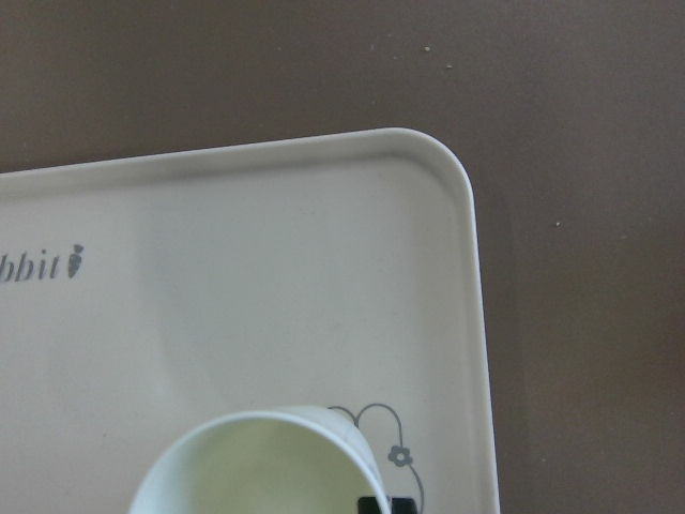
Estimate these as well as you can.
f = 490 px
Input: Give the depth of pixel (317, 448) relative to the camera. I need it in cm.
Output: 21 centimetres.
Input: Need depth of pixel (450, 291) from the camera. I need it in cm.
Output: 22 centimetres.
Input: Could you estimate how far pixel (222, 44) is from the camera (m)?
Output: 0.24 metres.
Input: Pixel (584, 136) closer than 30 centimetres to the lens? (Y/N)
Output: Y.
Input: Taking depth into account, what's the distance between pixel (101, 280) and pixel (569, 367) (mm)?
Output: 225 millimetres.
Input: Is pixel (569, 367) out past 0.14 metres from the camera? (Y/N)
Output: Y.
